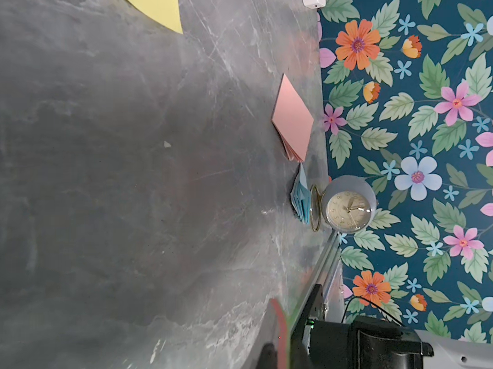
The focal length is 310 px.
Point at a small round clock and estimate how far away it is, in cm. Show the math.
Location: (348, 199)
Opposite edges: (333, 228), (357, 177)
Apparent size = √((357 - 333)² + (228 - 177)²) = 56 px
Real size ≈ 8.8 cm
Depth = focal length × real size / apparent size = 310 × 8.8 / 56 = 48.7 cm
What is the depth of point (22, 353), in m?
0.113
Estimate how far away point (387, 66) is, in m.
0.605
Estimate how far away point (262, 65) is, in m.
0.327
